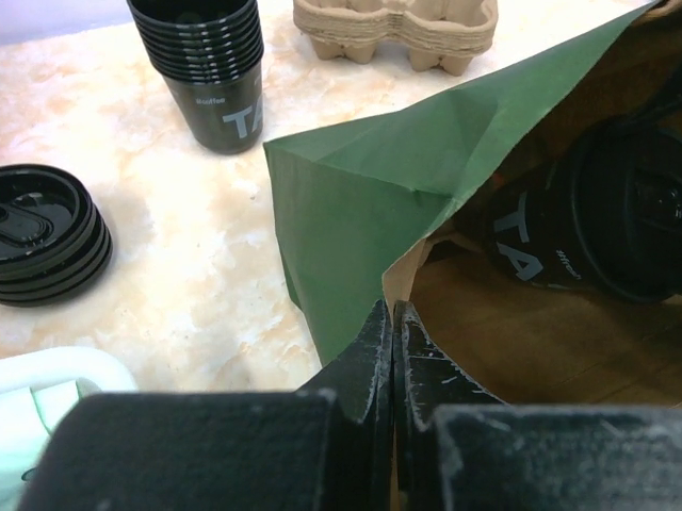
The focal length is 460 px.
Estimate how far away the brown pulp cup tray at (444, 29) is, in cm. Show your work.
Physical size ≈ 19.0 cm
Edges: (310, 37), (492, 37)
Size in the image = 492 - 310 = 182 px
Depth = focal length × physical size / size in the image = 460 × 19.0 / 182 = 48.0 cm
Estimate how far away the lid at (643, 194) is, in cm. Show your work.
Physical size ≈ 7.3 cm
Edges: (637, 133), (654, 300)
Size in the image = √((654 - 637)² + (300 - 133)²) = 168 px
Depth = focal length × physical size / size in the image = 460 × 7.3 / 168 = 20.0 cm
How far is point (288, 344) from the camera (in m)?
0.341
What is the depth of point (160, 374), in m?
0.320
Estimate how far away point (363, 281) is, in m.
0.164
